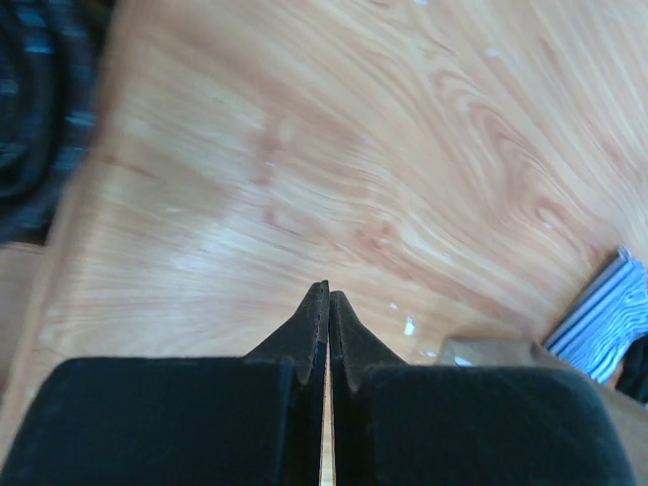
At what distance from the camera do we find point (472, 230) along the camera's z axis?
11.40 inches

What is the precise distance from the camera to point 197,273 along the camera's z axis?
194 millimetres

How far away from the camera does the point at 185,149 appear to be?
0.569ft

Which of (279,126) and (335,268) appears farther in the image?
(335,268)

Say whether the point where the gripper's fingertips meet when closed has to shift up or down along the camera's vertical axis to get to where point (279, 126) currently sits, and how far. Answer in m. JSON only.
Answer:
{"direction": "up", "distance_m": 0.077}

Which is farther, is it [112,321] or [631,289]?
[631,289]

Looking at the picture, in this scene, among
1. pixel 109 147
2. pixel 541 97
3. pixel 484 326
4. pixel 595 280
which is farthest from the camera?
pixel 595 280

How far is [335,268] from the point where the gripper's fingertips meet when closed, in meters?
0.088

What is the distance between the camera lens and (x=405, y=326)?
0.939ft

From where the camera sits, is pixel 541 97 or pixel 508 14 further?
pixel 541 97

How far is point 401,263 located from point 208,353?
0.435ft

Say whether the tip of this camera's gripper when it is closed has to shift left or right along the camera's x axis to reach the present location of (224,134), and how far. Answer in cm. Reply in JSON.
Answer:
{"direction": "left", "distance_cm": 4.7}

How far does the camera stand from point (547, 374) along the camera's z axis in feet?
0.113

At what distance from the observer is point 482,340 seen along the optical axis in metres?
0.339

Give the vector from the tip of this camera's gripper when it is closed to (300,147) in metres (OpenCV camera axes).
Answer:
(-0.014, -0.069, 0.051)

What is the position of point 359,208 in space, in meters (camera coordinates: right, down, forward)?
(0.017, -0.022, 0.231)

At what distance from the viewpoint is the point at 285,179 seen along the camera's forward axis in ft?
0.663

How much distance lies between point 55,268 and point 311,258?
0.121 meters

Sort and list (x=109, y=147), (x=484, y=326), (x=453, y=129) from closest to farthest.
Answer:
(x=109, y=147)
(x=453, y=129)
(x=484, y=326)

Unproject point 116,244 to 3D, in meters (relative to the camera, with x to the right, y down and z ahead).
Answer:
(-0.093, -0.001, 0.172)

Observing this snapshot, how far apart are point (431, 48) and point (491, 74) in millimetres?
54

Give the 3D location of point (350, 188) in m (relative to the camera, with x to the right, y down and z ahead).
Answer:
(0.012, -0.033, 0.224)

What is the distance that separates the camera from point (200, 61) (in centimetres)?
16.5

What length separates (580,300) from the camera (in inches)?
16.00

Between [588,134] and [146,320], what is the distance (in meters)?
0.357

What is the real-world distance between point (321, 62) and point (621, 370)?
604 mm

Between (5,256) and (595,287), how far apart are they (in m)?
0.477
